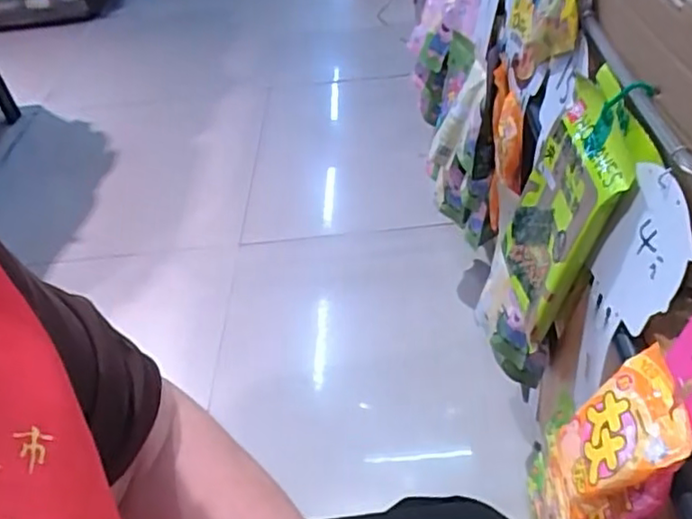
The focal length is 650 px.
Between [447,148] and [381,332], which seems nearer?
[447,148]

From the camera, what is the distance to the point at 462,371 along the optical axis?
1.202 m

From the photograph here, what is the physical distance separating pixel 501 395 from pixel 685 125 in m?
0.780

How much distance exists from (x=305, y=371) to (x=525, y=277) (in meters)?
0.737

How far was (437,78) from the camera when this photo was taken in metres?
1.226

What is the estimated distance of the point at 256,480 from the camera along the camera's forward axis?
358 mm

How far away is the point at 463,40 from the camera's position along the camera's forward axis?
40.74 inches

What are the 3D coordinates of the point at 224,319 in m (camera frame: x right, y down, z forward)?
(-0.254, 0.126, 1.390)

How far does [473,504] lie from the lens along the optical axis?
630 mm

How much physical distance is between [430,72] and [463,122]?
0.895 feet

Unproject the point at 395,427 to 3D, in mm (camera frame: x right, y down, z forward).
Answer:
(89, 303, 1169)

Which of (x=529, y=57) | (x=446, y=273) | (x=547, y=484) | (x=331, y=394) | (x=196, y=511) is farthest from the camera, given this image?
(x=446, y=273)

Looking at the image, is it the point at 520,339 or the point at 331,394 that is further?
the point at 331,394

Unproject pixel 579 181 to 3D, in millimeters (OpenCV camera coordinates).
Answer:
(193, -64, 526)

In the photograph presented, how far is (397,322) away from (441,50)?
536 millimetres

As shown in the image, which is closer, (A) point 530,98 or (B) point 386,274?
(A) point 530,98

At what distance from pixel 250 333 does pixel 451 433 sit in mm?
465

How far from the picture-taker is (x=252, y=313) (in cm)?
138.8

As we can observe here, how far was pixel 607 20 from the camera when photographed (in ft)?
1.831

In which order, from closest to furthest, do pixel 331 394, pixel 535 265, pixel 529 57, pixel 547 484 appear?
pixel 547 484 < pixel 535 265 < pixel 529 57 < pixel 331 394

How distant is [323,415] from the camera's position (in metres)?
1.209

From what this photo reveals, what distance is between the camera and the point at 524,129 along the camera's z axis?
30.43 inches

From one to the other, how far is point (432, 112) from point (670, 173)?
0.901 meters
